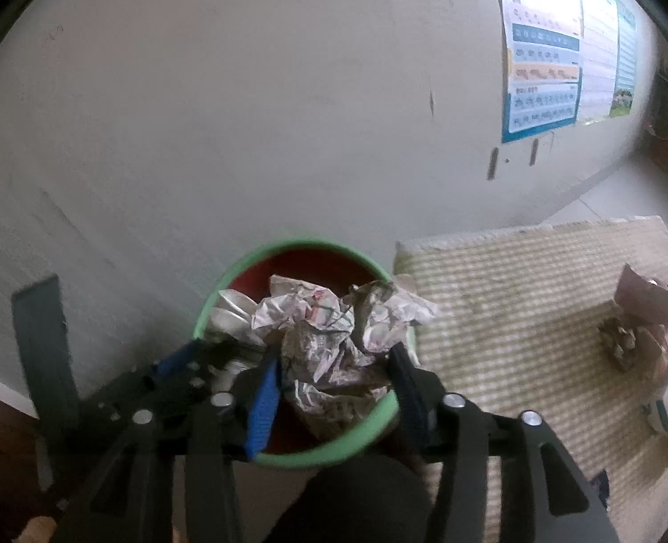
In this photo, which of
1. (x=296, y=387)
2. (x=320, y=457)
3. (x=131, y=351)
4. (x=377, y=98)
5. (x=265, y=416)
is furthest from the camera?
(x=131, y=351)

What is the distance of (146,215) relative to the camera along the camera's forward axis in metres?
0.338

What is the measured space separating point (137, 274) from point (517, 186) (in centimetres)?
91.2

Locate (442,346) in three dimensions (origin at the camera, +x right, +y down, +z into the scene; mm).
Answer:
(100, 68, 233)

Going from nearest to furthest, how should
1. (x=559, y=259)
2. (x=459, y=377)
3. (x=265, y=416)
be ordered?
(x=265, y=416) → (x=459, y=377) → (x=559, y=259)

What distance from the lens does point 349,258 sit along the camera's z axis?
0.290m

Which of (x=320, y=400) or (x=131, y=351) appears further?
(x=131, y=351)

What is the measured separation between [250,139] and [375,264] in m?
0.235

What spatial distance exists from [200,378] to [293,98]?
0.334 metres

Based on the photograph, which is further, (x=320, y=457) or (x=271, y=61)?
(x=271, y=61)

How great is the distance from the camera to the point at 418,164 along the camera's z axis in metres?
0.455

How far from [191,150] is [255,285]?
20.4cm

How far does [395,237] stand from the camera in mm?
578

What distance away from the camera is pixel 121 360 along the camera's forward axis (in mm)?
541

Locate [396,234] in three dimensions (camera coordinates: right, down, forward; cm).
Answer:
(13.2, -8.0, 57.4)

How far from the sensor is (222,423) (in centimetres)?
6.5

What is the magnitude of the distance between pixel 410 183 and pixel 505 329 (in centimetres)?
34.2

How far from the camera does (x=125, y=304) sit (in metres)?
0.434

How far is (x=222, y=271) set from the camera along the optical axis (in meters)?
0.476

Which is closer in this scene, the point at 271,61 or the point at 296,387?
the point at 296,387

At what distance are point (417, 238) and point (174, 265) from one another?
0.512m

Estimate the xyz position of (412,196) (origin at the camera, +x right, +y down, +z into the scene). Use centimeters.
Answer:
(15.2, -14.8, 50.7)

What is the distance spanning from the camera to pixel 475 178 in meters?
0.532
